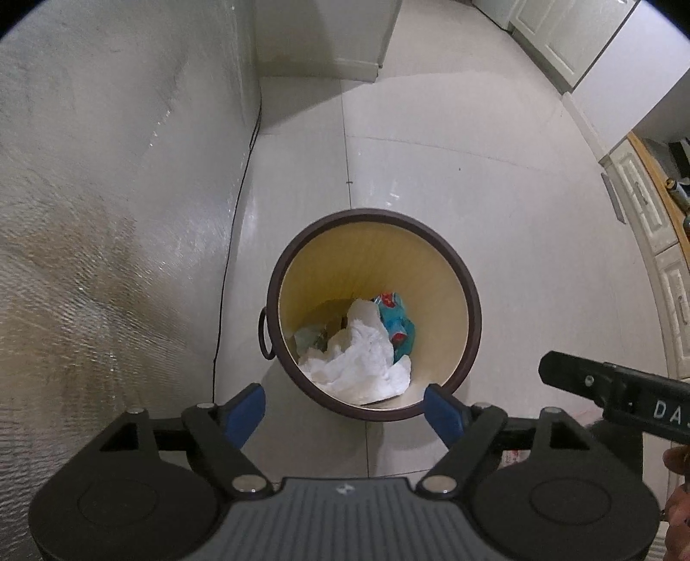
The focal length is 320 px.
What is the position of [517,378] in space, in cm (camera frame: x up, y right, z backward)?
(-14.4, 38.9, -63.5)

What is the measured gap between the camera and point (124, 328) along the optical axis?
223mm

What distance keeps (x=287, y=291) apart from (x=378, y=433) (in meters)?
0.333

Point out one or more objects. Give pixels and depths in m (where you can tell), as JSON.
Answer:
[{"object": "black cable", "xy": [231, 225]}, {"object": "shiny textured wall panel", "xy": [108, 216], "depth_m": 0.183}, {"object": "round bin", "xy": [468, 276], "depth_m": 0.378}, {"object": "crumpled white paper towel", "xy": [362, 363], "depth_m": 0.431}]

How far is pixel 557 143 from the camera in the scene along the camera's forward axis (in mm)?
948

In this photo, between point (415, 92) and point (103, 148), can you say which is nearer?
point (103, 148)

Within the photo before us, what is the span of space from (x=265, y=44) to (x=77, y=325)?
959mm

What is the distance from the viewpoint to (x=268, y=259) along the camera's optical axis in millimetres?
627

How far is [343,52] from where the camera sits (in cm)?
74.3

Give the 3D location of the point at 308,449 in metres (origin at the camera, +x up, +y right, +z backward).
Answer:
(-0.243, -0.063, -0.537)

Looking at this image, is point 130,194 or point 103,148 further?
point 130,194

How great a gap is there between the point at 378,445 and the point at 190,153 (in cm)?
55.8

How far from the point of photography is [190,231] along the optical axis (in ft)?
1.222

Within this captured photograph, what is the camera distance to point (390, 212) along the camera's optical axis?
1.256 ft

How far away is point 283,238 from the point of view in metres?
0.643

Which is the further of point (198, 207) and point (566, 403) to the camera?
point (566, 403)

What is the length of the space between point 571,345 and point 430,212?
506 mm

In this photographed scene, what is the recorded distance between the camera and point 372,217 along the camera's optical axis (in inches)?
15.07
